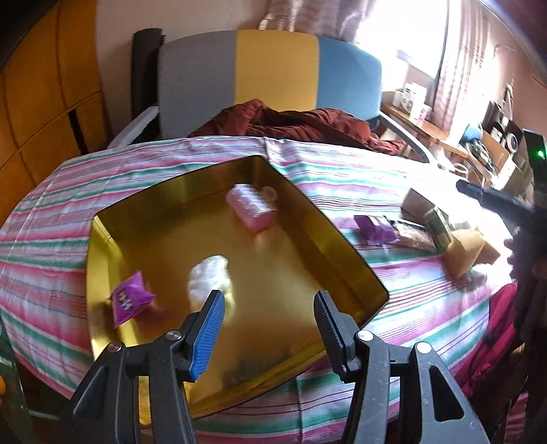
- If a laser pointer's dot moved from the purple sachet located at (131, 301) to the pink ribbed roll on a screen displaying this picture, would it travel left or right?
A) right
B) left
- A
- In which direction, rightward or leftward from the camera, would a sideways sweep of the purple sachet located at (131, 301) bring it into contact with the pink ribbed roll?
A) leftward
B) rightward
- B
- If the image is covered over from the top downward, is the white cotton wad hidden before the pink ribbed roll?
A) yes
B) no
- B
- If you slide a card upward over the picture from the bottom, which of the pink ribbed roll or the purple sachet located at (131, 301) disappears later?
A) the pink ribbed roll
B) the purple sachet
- A
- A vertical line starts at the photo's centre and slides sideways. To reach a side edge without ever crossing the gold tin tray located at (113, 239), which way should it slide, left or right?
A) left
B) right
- B
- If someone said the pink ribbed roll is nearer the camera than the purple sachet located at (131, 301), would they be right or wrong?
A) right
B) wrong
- B
